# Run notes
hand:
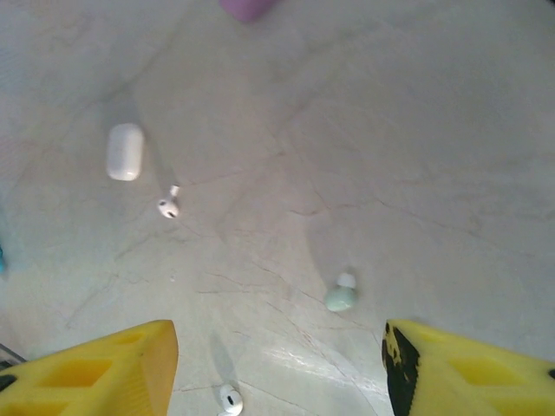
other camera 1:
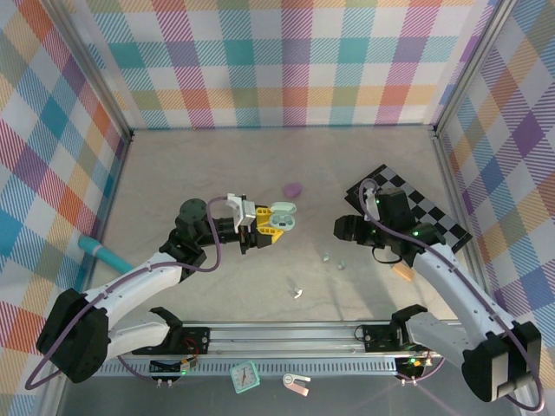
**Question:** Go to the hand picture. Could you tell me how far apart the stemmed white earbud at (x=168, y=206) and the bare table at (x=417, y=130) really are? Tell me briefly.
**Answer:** I'd say 217 millimetres.

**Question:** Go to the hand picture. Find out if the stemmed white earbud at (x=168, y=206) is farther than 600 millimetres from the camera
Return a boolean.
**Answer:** false

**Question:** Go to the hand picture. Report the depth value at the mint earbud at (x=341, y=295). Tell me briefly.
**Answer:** Roughly 223 millimetres from the viewpoint.

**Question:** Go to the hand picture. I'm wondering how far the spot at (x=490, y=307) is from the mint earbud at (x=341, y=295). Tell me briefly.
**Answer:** Looks like 84 millimetres.

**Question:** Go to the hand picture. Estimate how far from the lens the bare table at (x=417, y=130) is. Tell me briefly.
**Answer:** 215 millimetres or so.

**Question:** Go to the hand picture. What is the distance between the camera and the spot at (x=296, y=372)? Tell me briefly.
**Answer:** About 250 millimetres.

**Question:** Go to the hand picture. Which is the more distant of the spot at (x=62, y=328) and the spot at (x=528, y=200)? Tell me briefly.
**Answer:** The spot at (x=62, y=328) sits farther back.

